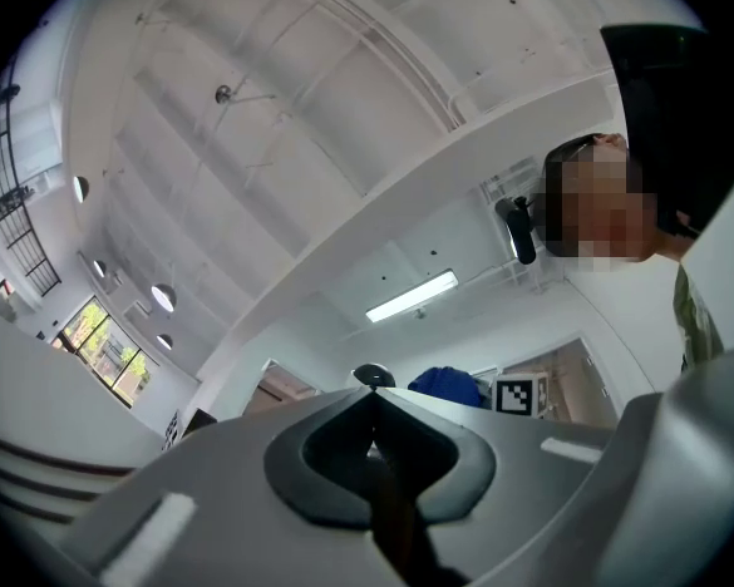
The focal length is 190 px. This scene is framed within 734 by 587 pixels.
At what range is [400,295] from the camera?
2.180 metres

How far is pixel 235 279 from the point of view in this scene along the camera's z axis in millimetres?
3327

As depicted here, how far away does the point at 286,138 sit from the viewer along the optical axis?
1858mm

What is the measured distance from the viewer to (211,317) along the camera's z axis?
150.49 inches

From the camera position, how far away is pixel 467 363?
7.095 ft

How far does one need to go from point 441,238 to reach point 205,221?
386.2 centimetres

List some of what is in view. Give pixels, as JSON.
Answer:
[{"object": "cloth", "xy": [448, 384]}]

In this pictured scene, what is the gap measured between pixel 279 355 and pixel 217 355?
1.096 meters

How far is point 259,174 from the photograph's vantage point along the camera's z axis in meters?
2.194

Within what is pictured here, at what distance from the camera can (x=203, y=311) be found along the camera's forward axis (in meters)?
3.719

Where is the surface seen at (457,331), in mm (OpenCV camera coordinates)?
(1338, 567, 2604)

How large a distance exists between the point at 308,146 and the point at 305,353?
3.021m

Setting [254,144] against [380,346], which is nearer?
[254,144]

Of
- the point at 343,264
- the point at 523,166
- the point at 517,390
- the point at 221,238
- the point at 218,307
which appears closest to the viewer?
the point at 517,390

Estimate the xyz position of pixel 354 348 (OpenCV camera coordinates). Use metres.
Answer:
(-0.264, 1.134, 3.829)

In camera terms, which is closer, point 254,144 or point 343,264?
point 343,264

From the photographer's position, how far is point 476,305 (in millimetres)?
2644

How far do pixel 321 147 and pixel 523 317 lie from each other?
330.4 cm
